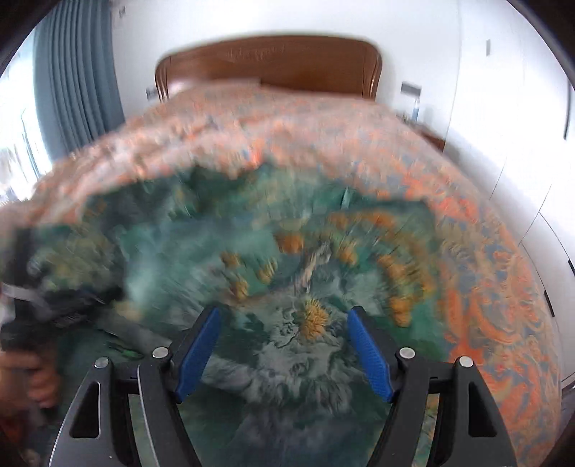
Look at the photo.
**Question:** Tell me which of the spot at pixel x=409, y=356 and the spot at pixel x=423, y=336 is more distant from the lens.
**Answer:** spot at pixel x=423, y=336

**Question:** What's the camera's distance to the spot at pixel x=433, y=137 in inches? Digits only.
**Answer:** 43.9

**Question:** The spot at pixel x=195, y=420 is how far from the camera in inches? Digits only.
**Answer:** 4.2

**Question:** Find out if the spot at pixel x=219, y=378 is farther than 2 in from the camera
**Answer:** yes

**Question:** please estimate depth for the spot at pixel x=206, y=224
(Unit: inches) Digits only.
**Answer:** 10.4

**Question:** How far away does the spot at pixel x=212, y=71 sit from the point where this was shot in inches? Digits only.
**Answer:** 47.6

